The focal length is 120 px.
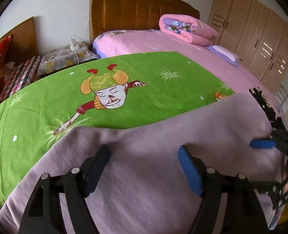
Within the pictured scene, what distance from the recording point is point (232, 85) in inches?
20.08

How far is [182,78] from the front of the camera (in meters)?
0.258

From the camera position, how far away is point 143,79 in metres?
0.227

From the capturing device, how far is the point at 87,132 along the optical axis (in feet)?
0.378

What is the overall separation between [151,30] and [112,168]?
1.384m

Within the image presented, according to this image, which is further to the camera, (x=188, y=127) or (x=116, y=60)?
(x=116, y=60)

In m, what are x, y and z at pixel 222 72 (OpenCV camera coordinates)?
(0.512, -0.290, 0.606)

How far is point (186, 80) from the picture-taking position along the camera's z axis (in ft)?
0.837

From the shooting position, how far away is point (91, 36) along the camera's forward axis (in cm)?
91.6

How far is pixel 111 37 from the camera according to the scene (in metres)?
0.741

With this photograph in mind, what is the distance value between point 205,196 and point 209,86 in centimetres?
27.5

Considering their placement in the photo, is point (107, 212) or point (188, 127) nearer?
point (107, 212)

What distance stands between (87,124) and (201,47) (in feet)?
4.317

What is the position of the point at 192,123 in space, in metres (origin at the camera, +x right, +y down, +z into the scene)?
(0.061, 0.008, 0.139)

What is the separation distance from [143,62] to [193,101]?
0.544 ft

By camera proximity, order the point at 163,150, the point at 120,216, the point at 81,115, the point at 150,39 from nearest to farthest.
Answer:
the point at 120,216 < the point at 163,150 < the point at 81,115 < the point at 150,39

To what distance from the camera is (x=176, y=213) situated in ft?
0.265

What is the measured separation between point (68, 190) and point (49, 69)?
101.5 centimetres

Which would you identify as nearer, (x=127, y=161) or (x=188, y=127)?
(x=127, y=161)

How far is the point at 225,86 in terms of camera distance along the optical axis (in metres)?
0.288

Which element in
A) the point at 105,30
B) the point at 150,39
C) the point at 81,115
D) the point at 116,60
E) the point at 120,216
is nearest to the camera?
the point at 120,216

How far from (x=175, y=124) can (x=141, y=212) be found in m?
0.106

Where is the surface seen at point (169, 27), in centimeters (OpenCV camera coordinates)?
(28.7, -99.8, 102.4)
